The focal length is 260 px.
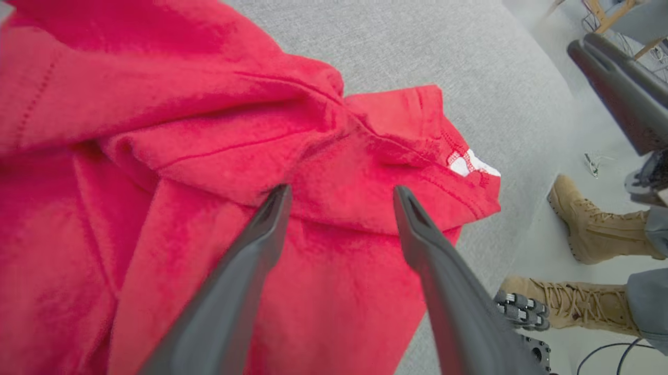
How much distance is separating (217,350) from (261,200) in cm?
5.7

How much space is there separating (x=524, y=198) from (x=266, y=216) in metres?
0.262

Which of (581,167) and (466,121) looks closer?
(466,121)

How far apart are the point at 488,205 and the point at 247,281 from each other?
0.169 meters

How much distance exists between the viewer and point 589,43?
15.2 cm

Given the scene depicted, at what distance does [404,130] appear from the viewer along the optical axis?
0.161 m

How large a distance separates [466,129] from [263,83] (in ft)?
0.631

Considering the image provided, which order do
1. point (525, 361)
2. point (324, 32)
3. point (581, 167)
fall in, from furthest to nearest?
point (581, 167)
point (324, 32)
point (525, 361)

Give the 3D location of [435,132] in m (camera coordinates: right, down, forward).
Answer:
(0.070, -0.032, 0.174)

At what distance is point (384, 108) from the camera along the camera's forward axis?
162 millimetres

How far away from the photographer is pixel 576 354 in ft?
1.997

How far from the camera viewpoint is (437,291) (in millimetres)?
67

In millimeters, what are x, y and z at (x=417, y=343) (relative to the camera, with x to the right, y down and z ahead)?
(52, 102, 154)

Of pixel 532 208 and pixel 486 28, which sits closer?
pixel 532 208

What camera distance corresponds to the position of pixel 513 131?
0.260 meters

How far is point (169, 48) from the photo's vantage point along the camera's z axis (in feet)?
0.340

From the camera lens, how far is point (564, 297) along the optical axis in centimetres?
54.8

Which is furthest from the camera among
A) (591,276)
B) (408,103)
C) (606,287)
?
(591,276)

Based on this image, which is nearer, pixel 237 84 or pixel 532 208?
pixel 237 84

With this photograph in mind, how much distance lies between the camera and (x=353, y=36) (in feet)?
0.684

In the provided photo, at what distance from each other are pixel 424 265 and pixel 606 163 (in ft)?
4.817

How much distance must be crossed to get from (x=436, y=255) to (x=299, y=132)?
7.4cm

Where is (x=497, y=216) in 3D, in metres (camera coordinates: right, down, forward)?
(0.140, 0.033, 0.215)
